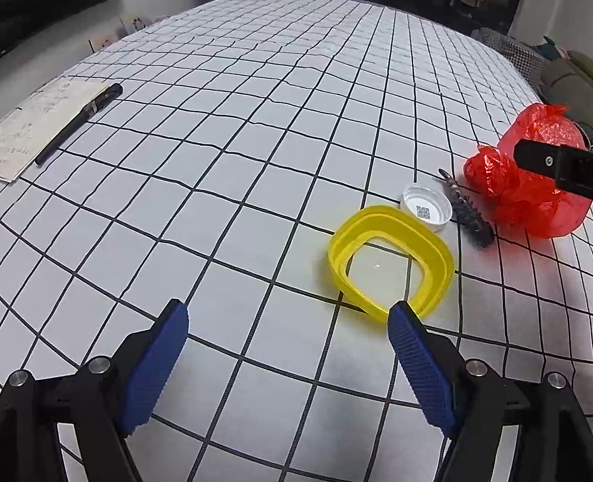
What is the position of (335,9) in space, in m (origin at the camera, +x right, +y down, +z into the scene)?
(0.102, -0.574, 0.610)

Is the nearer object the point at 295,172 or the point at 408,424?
the point at 408,424

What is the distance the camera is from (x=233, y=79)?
31.5 centimetres

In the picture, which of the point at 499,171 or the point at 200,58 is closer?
the point at 499,171

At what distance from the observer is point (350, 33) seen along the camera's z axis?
0.479m

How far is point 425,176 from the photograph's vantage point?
0.246 metres

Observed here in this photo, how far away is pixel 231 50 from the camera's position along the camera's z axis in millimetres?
373

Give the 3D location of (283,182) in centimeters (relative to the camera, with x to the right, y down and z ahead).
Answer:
(-1.0, -4.2, 22.3)

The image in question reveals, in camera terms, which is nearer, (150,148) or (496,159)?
(496,159)

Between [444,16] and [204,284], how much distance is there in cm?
388.3

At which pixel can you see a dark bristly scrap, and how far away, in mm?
(468, 211), 209 mm

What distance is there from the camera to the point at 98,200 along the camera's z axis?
0.640ft

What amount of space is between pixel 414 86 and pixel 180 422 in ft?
1.431

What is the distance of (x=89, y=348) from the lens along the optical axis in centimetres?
13.5

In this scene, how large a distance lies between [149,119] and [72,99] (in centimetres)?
13.4

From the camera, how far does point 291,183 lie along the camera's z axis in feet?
0.733

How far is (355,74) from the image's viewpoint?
13.95 inches

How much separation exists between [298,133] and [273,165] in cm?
4.8
